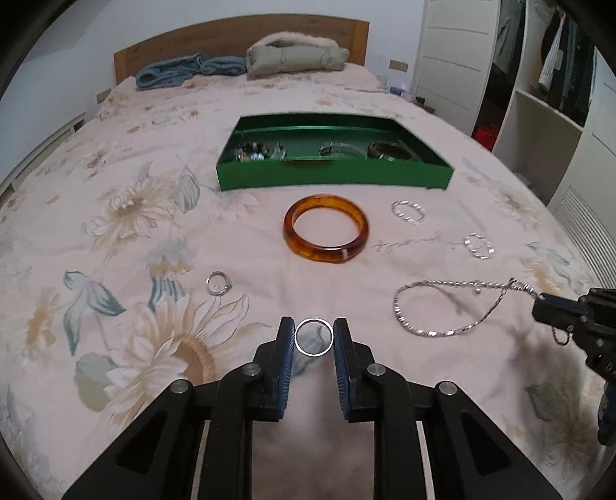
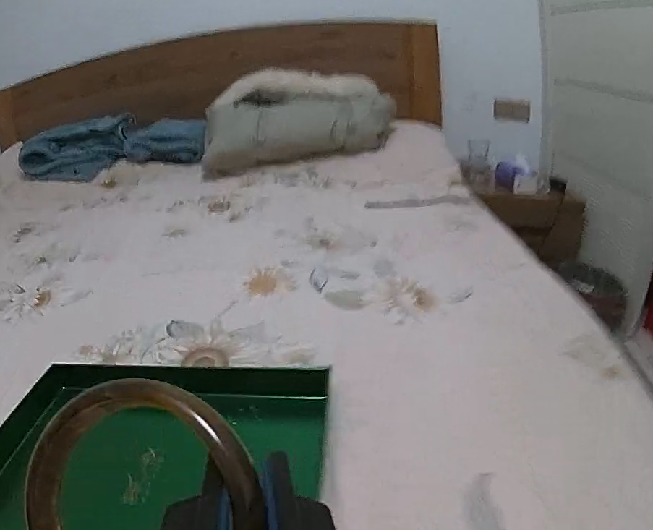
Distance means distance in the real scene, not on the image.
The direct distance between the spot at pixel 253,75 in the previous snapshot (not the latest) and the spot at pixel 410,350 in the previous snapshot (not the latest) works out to 132.4 centimetres.
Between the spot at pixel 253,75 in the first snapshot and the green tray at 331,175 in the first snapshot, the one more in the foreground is the green tray at 331,175 in the first snapshot.
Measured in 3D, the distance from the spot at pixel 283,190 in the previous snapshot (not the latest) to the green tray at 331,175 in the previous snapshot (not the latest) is 5.6 centimetres.
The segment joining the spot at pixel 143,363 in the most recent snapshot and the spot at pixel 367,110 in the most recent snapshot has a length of 99.5 centimetres.
